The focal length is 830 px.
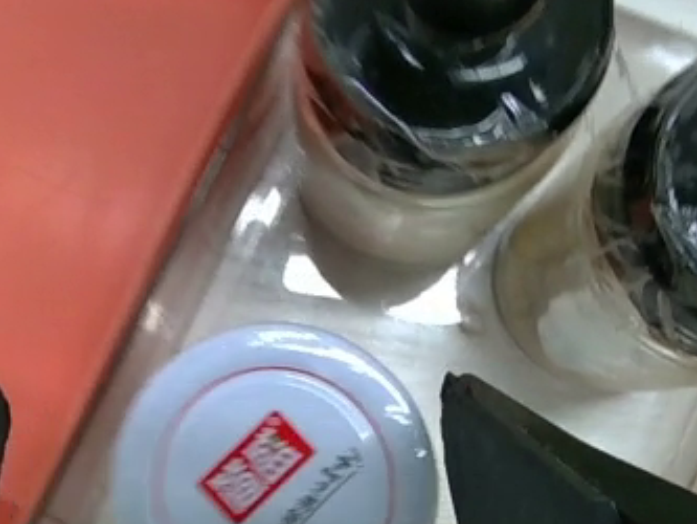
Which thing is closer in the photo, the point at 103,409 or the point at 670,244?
the point at 670,244

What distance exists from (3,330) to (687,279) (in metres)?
0.19

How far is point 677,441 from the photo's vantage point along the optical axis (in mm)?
252

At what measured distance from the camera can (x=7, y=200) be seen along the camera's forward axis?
10.01 inches

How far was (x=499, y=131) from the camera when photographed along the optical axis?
0.15 metres

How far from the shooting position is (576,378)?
0.789 ft

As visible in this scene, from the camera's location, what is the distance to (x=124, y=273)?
252 millimetres

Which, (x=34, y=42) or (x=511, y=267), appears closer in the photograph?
(x=511, y=267)

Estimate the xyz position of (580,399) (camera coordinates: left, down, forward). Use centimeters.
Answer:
(-6.8, 4.1, 25.4)

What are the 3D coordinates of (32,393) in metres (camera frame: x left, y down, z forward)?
(0.097, 0.040, 0.244)

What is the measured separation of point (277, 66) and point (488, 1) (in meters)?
0.13

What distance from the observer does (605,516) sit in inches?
3.38

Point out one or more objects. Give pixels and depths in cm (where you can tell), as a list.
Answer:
- clear tray (252, 239)
- short white-lidded jar (273, 483): 15.2 cm

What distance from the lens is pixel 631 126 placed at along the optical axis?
0.16 m

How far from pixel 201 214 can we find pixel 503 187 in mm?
115

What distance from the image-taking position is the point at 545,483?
100 millimetres

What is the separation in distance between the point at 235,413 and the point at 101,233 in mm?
121
